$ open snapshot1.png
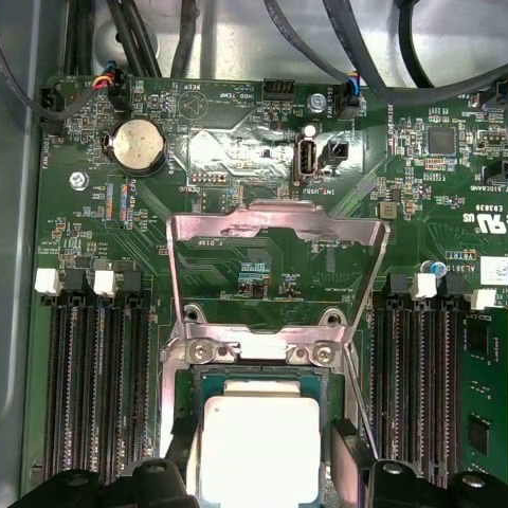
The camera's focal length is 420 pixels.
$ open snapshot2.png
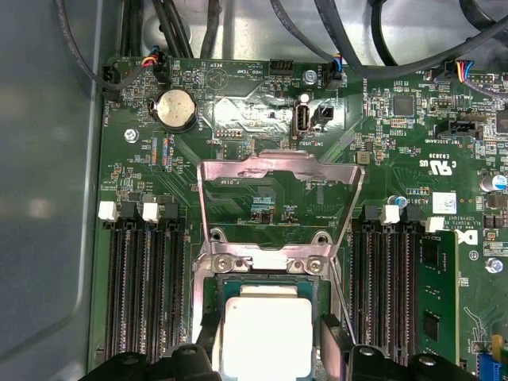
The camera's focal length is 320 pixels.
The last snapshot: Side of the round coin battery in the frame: left.
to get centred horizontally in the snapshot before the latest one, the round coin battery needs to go right.
